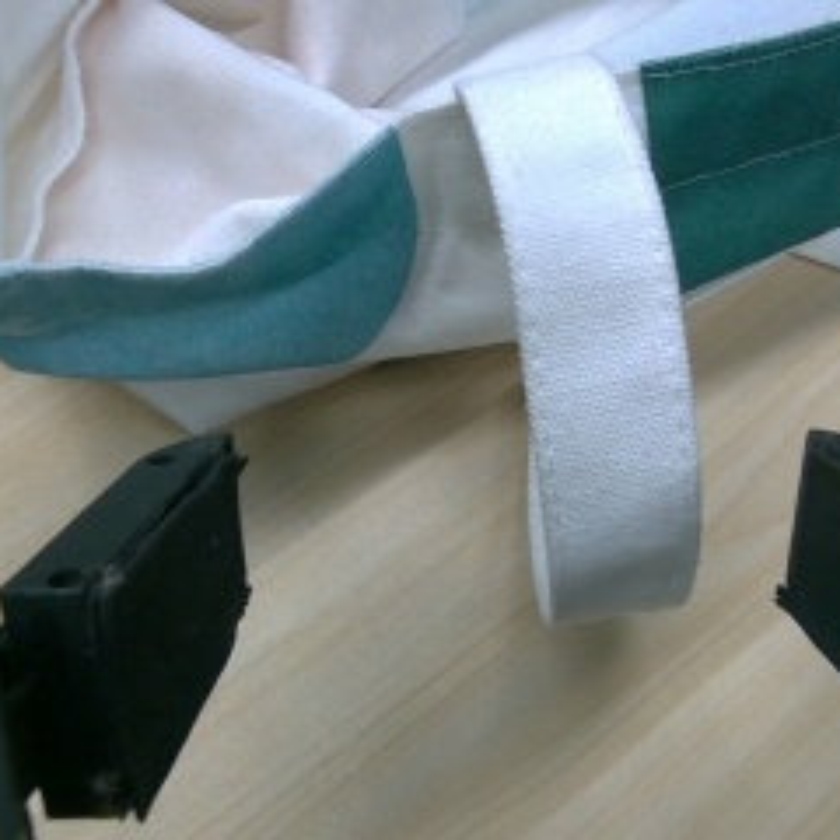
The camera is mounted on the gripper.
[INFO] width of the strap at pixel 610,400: 2 centimetres
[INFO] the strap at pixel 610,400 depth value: 10 centimetres
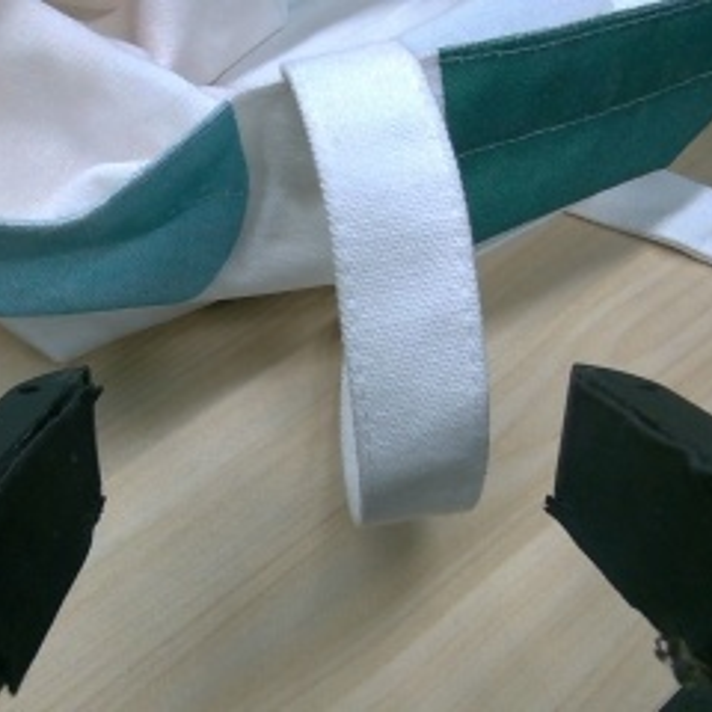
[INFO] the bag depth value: 18 centimetres
